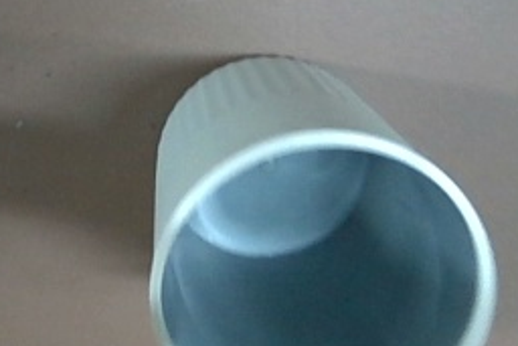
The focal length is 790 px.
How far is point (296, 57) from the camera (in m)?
0.26
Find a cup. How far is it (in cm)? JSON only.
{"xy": [322, 257], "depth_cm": 26.6}
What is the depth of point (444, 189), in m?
0.19
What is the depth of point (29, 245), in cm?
28.2
